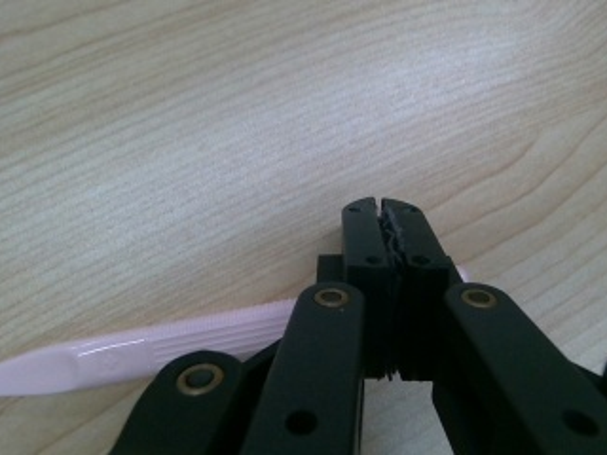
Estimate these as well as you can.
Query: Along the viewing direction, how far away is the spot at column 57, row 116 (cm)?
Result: 11.3
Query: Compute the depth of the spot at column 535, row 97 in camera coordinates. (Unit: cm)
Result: 11.8
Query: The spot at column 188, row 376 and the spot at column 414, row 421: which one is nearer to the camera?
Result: spot at column 188, row 376
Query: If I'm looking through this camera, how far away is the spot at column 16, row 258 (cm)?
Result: 11.1
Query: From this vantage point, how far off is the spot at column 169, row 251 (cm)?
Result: 11.2
